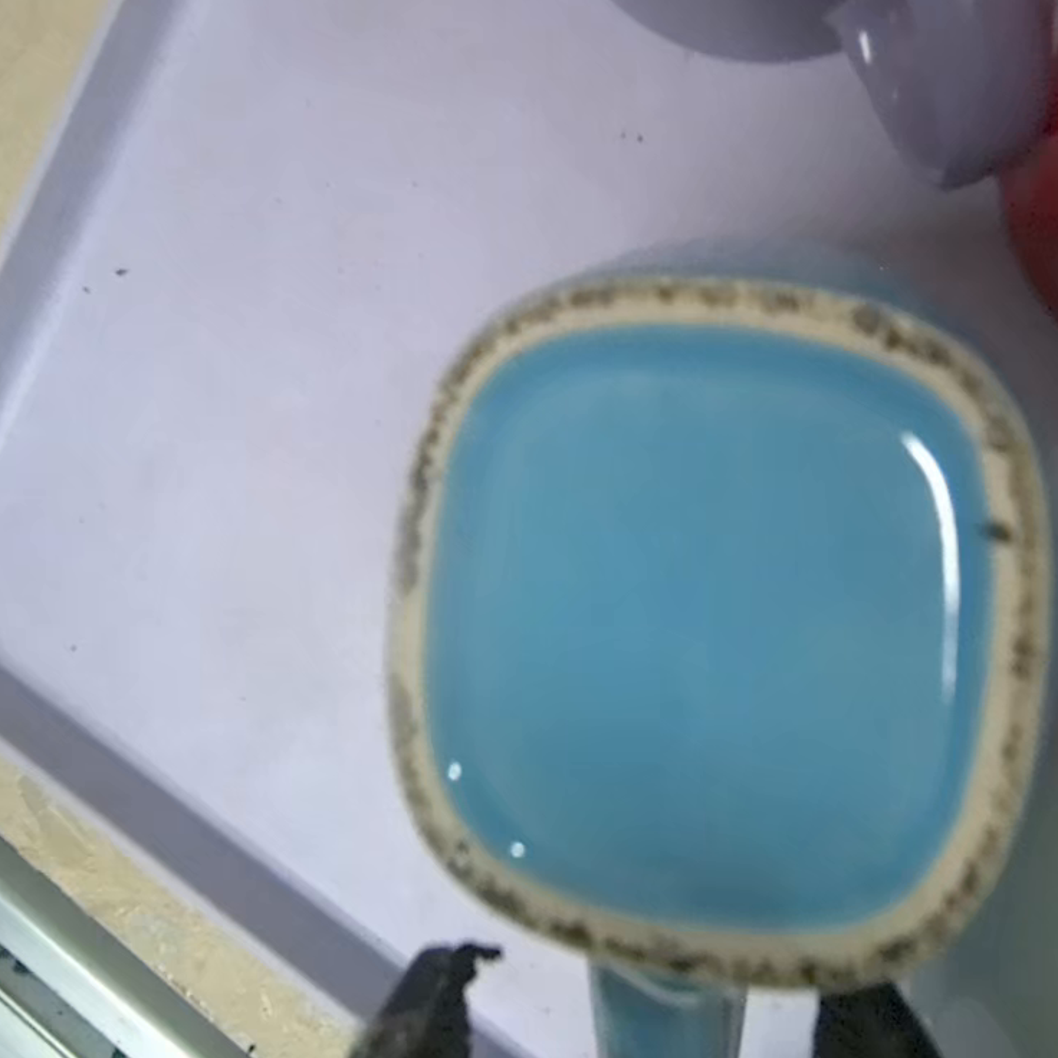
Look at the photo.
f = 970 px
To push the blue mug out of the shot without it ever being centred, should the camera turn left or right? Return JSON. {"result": "left"}
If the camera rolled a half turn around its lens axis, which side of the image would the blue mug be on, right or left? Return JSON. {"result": "left"}
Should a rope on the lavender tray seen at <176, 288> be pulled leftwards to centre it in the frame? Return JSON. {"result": "no"}
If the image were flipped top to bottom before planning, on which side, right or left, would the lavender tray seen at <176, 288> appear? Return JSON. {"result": "left"}
